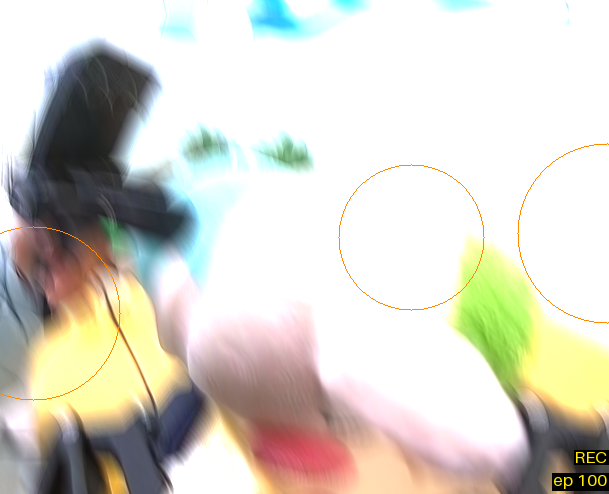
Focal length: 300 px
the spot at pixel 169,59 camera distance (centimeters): 169.0
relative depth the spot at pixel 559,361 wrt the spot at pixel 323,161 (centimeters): -87.4
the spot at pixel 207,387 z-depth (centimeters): 7.8
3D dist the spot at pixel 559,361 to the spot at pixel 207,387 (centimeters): 72.1
